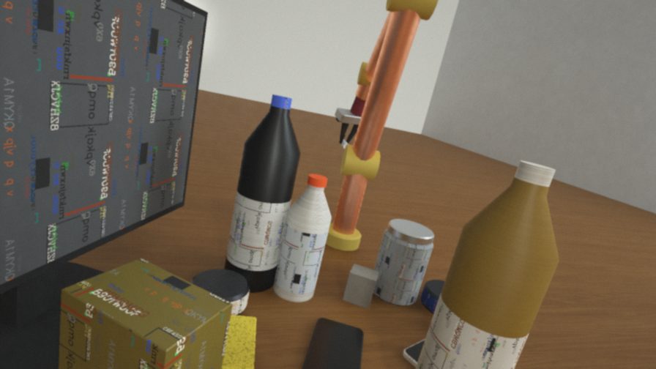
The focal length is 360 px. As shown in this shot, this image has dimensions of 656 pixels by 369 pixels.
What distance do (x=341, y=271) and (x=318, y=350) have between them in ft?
0.818

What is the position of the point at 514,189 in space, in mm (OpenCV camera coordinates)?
(174, 5, 336)

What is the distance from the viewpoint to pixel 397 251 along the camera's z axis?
0.612 m

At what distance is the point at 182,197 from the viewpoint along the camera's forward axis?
26.12 inches

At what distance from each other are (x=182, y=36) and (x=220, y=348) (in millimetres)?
461

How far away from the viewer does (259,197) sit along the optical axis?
0.537 m

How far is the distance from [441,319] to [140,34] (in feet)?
1.612

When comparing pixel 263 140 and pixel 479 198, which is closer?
pixel 263 140

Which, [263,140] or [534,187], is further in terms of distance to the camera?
[263,140]

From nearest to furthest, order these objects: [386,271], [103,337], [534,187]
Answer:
1. [103,337]
2. [534,187]
3. [386,271]

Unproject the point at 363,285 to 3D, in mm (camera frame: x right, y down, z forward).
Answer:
(59, 170, 601)

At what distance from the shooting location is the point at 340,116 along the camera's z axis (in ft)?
3.634

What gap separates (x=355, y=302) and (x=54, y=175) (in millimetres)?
458

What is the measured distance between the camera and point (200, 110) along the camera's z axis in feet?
8.383

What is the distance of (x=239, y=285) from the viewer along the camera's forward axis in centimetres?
53.1

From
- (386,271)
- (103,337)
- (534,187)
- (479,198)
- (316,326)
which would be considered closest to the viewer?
(103,337)

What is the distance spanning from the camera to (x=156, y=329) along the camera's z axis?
0.745ft

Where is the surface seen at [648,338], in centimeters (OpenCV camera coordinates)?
(64.7, 31.1, 72.6)

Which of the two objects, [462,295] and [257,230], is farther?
[257,230]

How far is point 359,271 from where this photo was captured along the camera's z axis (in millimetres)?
613

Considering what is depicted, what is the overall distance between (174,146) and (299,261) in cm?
28.1

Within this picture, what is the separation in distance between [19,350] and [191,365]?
0.270m

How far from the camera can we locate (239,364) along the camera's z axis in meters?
0.394
